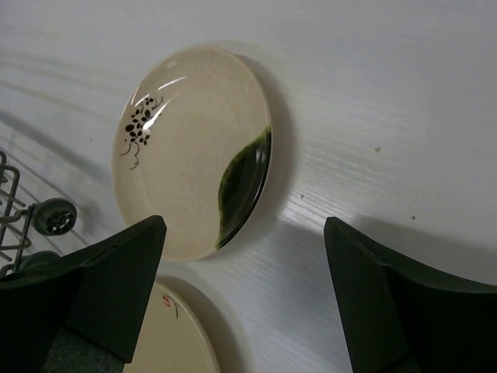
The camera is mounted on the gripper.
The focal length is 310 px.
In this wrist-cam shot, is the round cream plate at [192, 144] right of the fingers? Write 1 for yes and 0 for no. 0
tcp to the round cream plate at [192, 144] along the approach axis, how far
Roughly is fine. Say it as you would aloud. Nine centimetres
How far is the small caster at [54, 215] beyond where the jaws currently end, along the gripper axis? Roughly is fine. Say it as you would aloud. Seven centimetres
